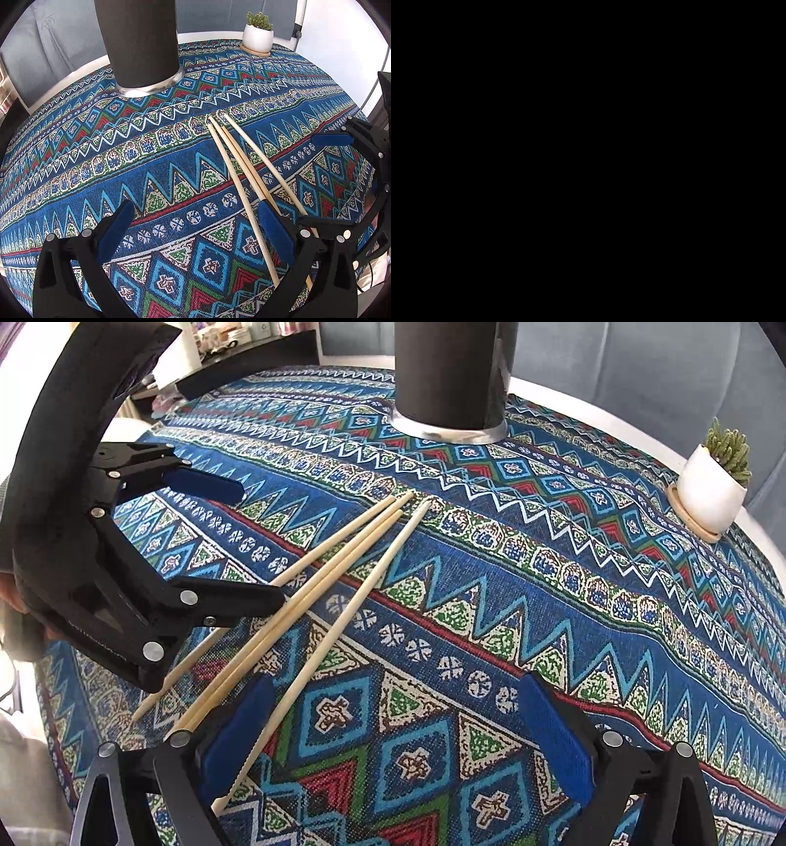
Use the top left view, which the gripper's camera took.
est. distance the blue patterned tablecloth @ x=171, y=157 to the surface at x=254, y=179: 7.8cm
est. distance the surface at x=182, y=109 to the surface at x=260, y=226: 14.6cm
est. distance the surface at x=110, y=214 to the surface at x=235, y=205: 10.7cm
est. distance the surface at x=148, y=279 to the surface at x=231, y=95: 21.9cm
